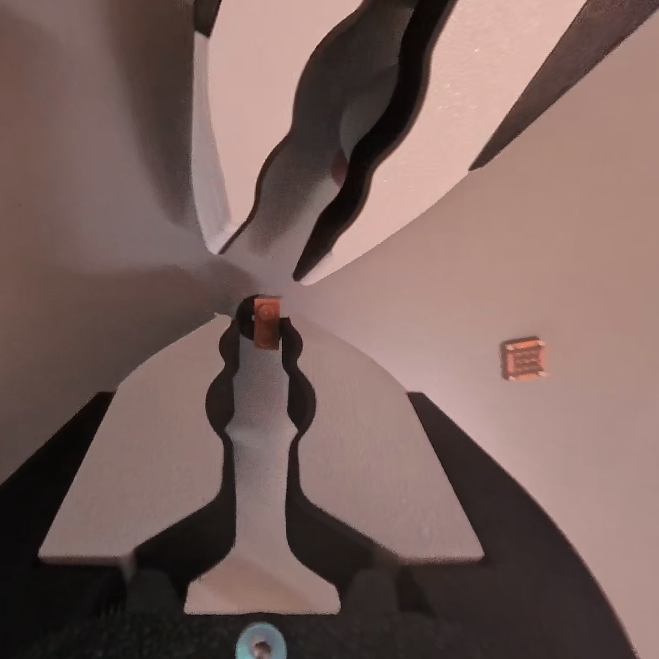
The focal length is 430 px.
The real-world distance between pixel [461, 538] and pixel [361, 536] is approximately 15 millimetres.
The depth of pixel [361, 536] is 66 millimetres.
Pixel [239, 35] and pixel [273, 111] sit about 16 millimetres from each other.
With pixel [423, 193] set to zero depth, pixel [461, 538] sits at -55 millimetres.
